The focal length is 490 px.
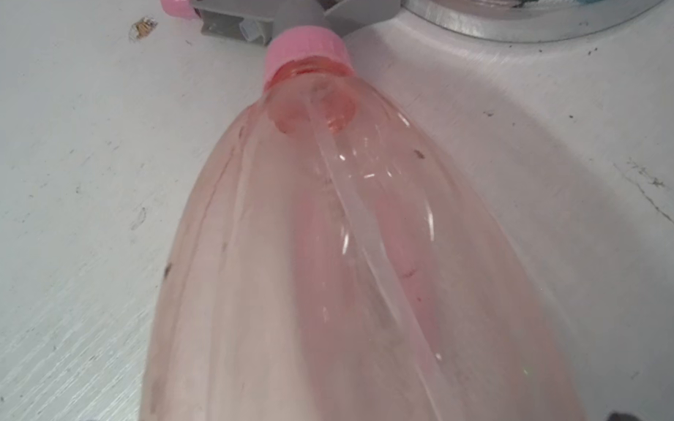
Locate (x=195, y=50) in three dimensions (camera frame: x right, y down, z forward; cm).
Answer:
(-5.6, -6.0, 18.8)

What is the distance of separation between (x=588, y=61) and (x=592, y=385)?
0.10m

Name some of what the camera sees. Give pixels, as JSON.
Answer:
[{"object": "spray bottle", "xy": [350, 291]}]

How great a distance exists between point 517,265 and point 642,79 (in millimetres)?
74

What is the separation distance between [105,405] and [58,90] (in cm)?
11.5

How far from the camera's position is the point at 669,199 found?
156 mm

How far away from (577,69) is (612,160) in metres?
0.03

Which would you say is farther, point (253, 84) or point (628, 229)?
point (253, 84)

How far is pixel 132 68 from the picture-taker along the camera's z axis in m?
0.19

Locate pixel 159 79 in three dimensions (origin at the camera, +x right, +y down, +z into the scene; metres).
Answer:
(-0.070, -0.049, 0.187)

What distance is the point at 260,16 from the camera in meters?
0.17

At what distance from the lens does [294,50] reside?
14.3 centimetres

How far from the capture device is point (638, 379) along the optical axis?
14.9 cm

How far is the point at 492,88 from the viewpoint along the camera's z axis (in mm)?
168

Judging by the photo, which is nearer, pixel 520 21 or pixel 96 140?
pixel 520 21

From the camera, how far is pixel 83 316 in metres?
0.17

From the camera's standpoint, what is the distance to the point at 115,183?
0.595 ft

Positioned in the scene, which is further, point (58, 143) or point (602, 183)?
point (58, 143)
